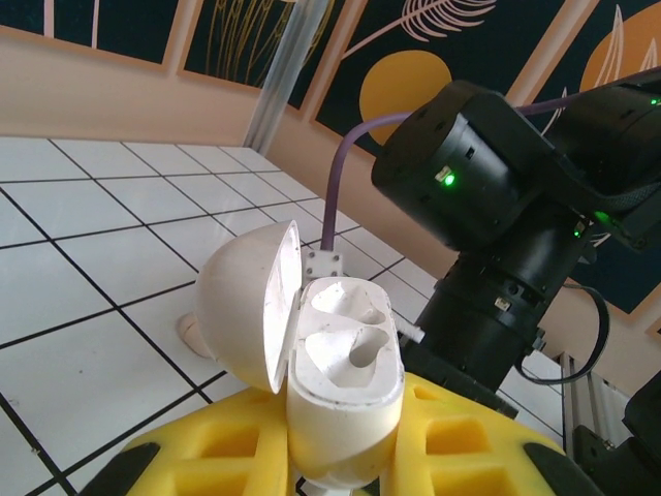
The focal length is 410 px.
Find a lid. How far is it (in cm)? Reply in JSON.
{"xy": [243, 310], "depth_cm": 6.6}
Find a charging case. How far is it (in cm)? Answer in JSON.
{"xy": [346, 377], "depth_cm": 7.2}
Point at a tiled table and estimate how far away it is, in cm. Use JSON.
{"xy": [83, 341], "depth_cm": 29.6}
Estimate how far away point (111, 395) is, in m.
0.272
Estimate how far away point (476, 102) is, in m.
0.180
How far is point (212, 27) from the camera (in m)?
0.663
